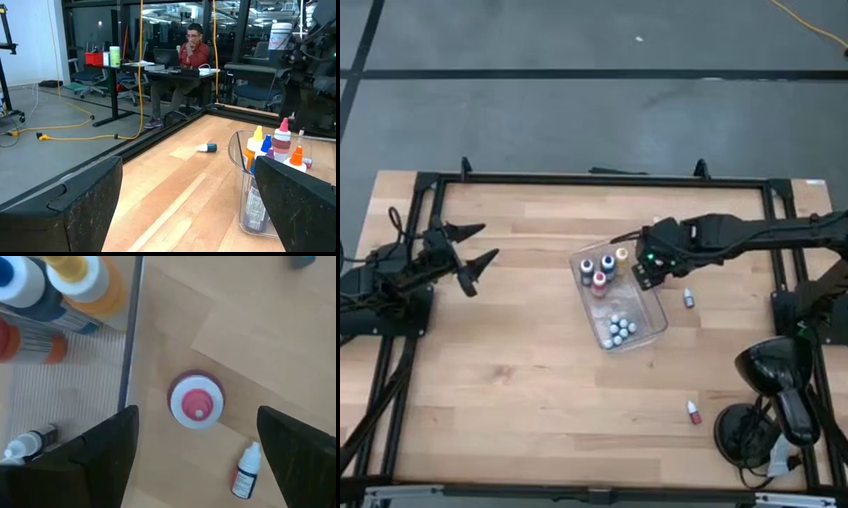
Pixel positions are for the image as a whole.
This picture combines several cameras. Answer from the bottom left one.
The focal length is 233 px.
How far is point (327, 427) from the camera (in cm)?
20.5
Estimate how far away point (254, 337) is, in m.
0.204
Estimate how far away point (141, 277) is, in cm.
20.6
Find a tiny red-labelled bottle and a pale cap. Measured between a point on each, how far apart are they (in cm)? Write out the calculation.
Tiny red-labelled bottle: at (246, 472), depth ≈ 20.0 cm
Pale cap: at (195, 402), depth ≈ 11.3 cm
Difference in the image plane ≈ 8.6 cm
Depth difference = 20.0 - 11.3 = 8.7 cm
Straight-line distance = √(difference in the image plane² + depth difference²) = √(8.6² + 8.7²) = 12.2 cm
